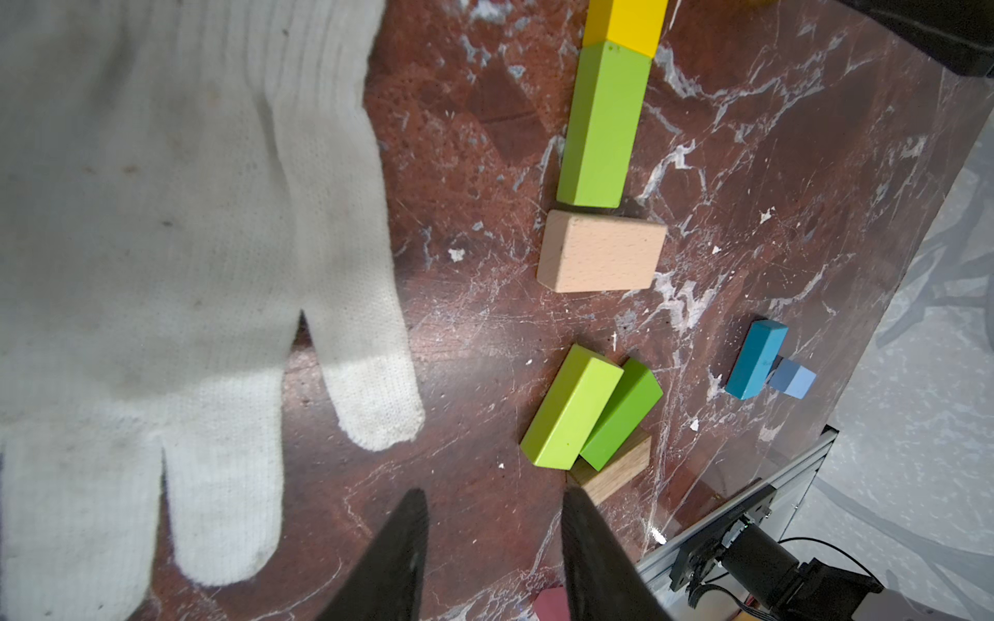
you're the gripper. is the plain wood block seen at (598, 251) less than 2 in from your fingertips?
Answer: no
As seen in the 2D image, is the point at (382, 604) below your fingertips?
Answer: yes
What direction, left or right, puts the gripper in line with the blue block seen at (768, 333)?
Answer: right
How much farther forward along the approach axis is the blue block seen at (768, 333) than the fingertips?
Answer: roughly 6.5 in
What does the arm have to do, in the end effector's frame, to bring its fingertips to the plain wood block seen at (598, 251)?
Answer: right 1.7 in, then up 1.7 in, then forward 3.0 in
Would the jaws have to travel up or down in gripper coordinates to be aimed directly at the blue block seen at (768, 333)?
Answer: down
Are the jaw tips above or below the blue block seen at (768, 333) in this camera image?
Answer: below
